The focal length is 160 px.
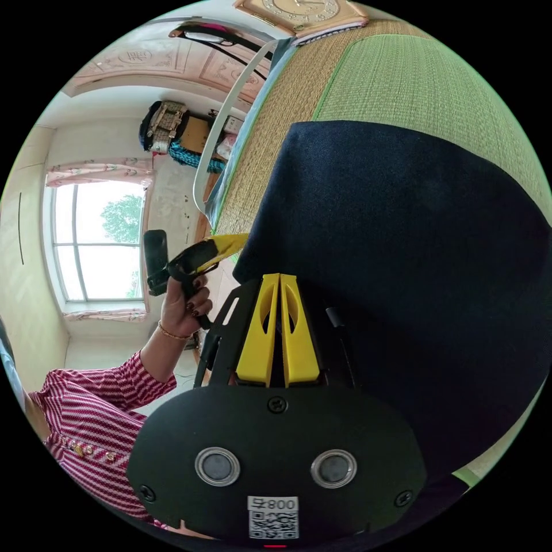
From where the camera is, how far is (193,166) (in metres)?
2.260

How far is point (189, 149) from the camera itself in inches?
65.10

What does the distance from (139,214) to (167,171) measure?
103.1 cm

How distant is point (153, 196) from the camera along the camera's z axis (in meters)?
2.304

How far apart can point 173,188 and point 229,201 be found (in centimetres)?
311.6

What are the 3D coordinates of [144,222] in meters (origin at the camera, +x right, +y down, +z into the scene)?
(-2.664, -1.172, 2.428)

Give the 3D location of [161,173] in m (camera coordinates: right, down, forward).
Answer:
(-2.205, -2.022, 2.144)

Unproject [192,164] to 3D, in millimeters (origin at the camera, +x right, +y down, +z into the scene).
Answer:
(-1462, -1989, 2094)

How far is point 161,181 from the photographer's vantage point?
2234mm

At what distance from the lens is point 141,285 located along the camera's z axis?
3.034 m

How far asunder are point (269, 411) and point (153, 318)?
15.738 ft

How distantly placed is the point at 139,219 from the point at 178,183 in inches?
43.08

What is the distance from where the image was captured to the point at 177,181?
8.005ft

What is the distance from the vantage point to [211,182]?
8.908ft

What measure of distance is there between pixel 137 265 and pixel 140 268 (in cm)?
14.0

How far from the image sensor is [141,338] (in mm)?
3388

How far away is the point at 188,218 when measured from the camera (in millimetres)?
2969
